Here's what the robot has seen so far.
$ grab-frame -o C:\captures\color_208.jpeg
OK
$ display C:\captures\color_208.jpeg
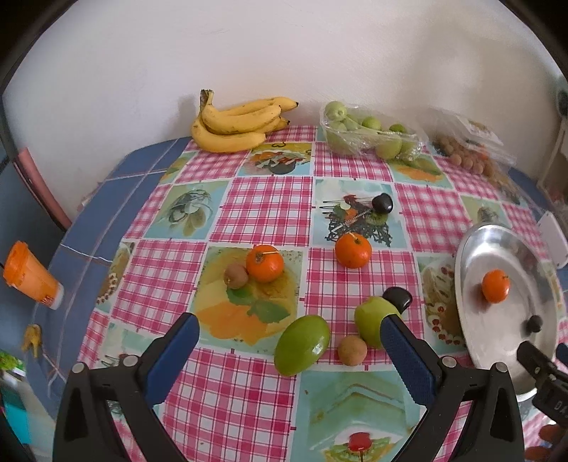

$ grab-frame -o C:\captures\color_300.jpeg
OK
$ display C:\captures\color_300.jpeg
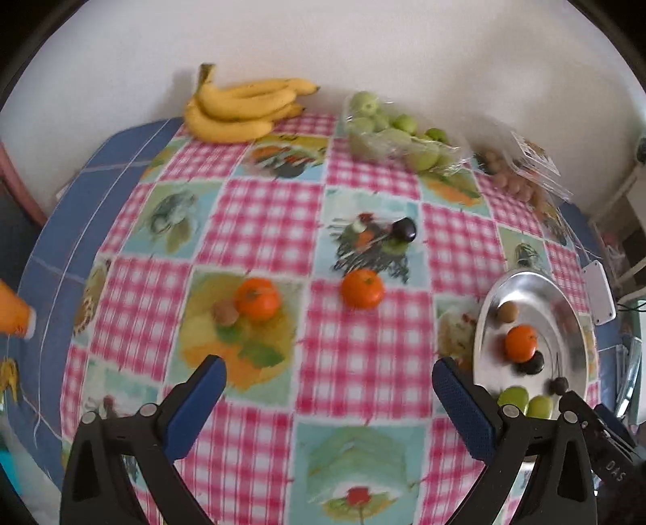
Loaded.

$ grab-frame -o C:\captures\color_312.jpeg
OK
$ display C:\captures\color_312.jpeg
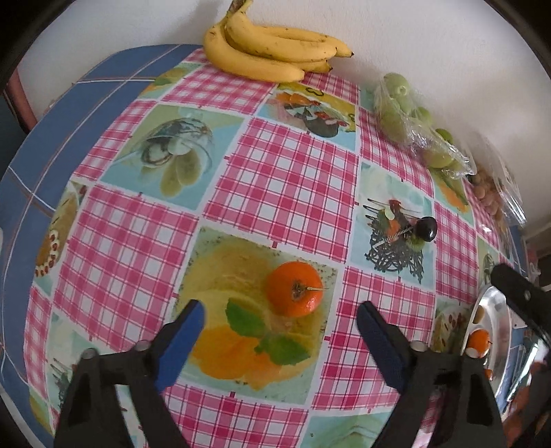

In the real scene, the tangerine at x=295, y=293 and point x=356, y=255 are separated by 0.080 metres, point to point.
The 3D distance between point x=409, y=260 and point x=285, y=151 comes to 0.168 metres.
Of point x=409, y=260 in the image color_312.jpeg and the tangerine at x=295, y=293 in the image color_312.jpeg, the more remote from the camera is point x=409, y=260 in the image color_312.jpeg.
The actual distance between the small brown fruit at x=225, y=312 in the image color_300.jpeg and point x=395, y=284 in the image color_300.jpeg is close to 0.163 metres.
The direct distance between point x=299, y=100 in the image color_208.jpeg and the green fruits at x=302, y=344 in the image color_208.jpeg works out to 0.454 metres.
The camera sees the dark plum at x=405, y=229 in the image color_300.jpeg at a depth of 0.249 metres.
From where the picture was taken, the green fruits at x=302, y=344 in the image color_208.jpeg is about 0.157 metres away.
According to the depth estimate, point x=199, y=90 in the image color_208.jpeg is 0.378 metres from the camera.
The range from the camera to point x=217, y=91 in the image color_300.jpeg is 0.278 metres.
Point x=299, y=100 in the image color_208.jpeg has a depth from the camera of 0.386 metres.
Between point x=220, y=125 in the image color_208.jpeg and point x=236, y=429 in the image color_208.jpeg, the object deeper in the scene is point x=220, y=125 in the image color_208.jpeg.
